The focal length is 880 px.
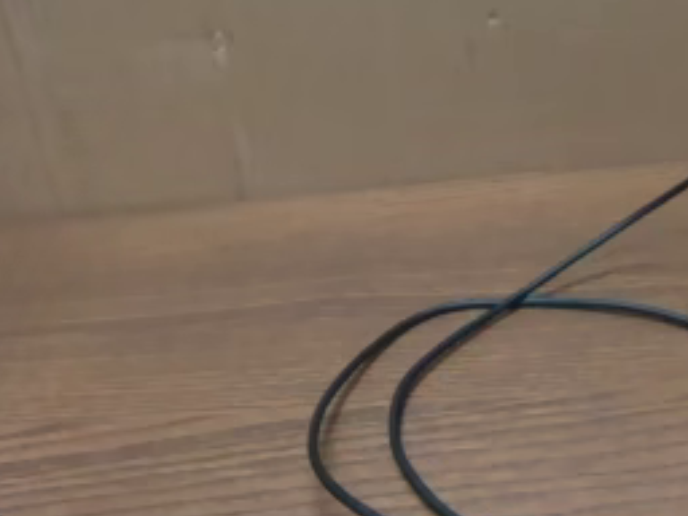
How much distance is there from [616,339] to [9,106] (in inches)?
18.62

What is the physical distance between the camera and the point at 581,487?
0.355 metres

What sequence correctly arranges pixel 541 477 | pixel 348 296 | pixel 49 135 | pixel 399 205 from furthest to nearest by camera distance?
pixel 49 135, pixel 399 205, pixel 348 296, pixel 541 477

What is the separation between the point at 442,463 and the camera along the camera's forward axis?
1.251 ft

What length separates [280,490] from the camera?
15.11 inches

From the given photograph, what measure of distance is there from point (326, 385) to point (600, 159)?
0.295 m

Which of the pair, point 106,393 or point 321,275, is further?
point 321,275

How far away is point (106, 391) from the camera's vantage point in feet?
1.551

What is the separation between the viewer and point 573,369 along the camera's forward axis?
0.422m

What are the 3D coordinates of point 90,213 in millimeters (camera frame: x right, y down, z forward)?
(-196, -35, 692)

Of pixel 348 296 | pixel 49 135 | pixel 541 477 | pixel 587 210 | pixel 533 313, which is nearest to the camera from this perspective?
pixel 541 477

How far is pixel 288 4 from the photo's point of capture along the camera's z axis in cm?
59.8

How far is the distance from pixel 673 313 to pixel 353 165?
279 mm

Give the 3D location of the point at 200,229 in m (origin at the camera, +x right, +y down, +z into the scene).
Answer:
(-0.102, -0.021, 0.635)

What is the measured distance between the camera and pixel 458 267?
52.7 cm

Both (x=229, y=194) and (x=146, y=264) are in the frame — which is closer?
(x=146, y=264)

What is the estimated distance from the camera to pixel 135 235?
0.643 meters

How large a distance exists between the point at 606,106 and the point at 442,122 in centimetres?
11.7

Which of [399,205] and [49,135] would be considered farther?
[49,135]

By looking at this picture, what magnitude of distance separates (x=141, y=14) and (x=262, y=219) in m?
0.167

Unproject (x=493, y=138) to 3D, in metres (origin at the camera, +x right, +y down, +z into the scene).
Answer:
(0.109, -0.087, 0.623)

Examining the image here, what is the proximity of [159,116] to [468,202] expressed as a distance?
237 mm

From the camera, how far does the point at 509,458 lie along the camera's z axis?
37.6 cm
